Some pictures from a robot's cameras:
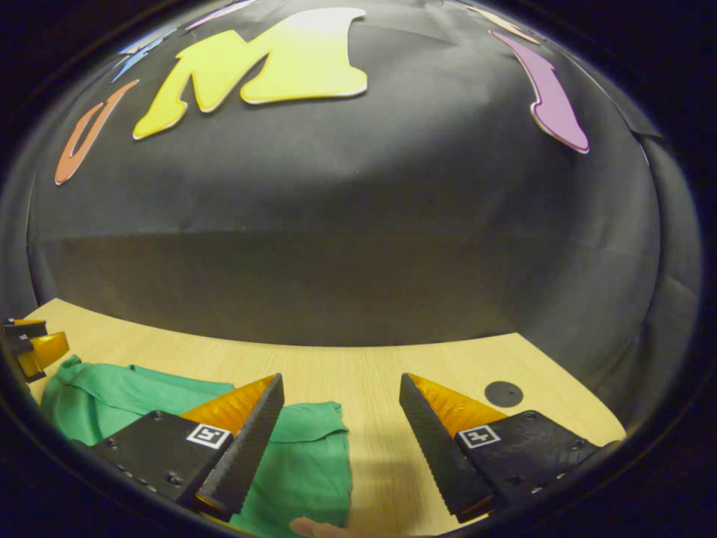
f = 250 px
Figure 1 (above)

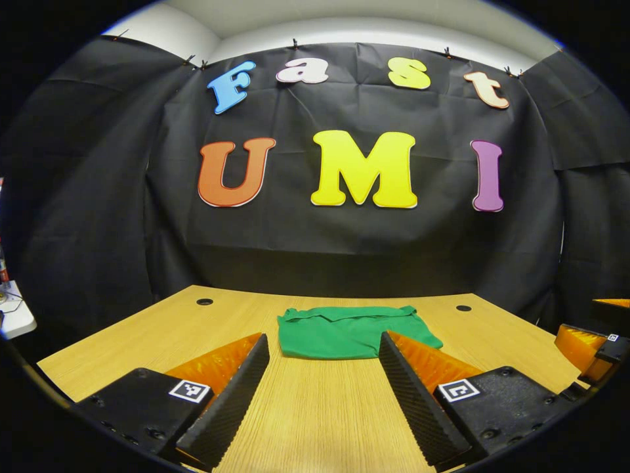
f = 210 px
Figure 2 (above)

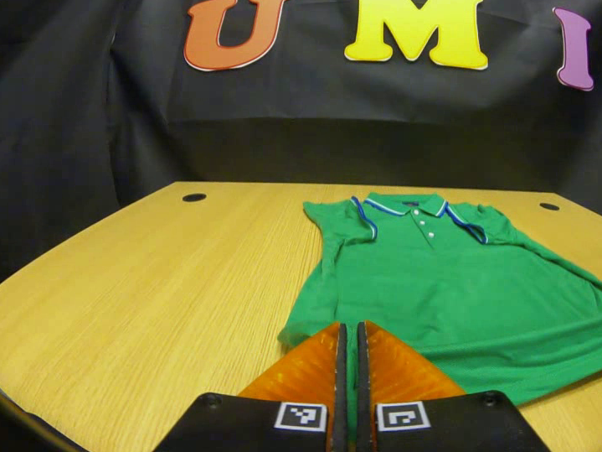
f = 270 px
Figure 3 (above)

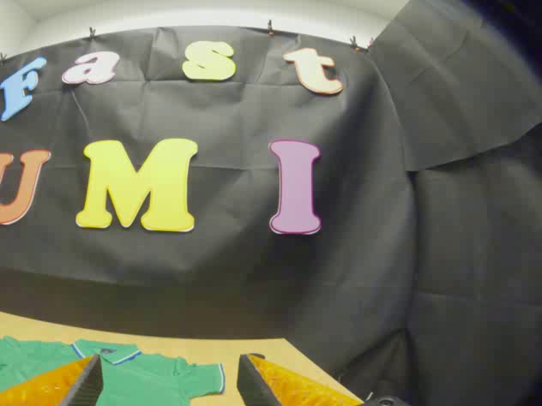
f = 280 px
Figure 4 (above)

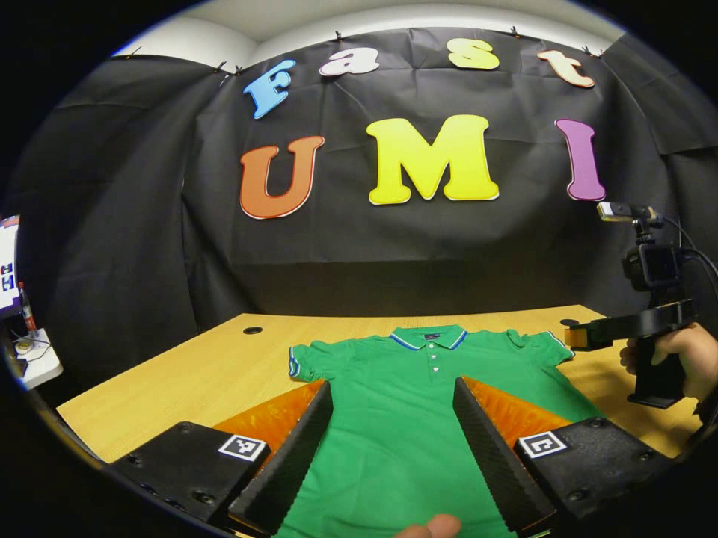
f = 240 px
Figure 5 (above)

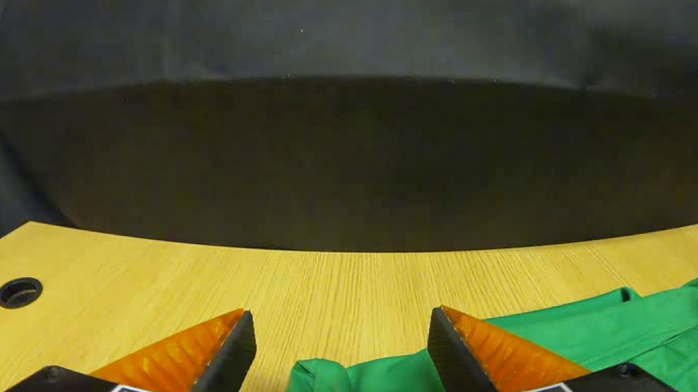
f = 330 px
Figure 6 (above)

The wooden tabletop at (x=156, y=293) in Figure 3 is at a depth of 9.3in.
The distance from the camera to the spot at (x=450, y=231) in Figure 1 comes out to 9.8in.
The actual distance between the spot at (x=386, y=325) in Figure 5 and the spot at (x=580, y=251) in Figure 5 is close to 23.1in.
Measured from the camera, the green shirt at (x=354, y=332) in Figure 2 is 16.7in away.
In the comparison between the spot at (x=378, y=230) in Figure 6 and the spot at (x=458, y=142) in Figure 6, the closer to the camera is the spot at (x=458, y=142) in Figure 6.
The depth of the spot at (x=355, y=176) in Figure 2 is 23.5in.
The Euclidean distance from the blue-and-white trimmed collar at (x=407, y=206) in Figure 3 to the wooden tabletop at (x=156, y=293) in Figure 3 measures 15.1in.
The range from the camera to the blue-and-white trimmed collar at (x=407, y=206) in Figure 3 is 16.2in.
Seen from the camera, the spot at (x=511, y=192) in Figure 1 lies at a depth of 9.0in.
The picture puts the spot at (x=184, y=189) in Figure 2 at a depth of 24.5in.
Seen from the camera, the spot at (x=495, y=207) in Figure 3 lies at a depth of 16.2in.
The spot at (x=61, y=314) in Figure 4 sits 22.5in from the camera.
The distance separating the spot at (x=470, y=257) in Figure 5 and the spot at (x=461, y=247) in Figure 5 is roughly 1.4in.
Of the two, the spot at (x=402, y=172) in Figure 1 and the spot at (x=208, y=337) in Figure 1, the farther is the spot at (x=208, y=337) in Figure 1.
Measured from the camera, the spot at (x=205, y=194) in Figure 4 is 30.4in away.
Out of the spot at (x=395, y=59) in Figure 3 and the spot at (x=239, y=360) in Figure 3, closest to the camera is the spot at (x=239, y=360) in Figure 3.
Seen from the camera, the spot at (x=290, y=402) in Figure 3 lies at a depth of 2.6in.
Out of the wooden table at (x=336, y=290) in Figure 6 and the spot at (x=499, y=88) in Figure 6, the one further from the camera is the wooden table at (x=336, y=290) in Figure 6.
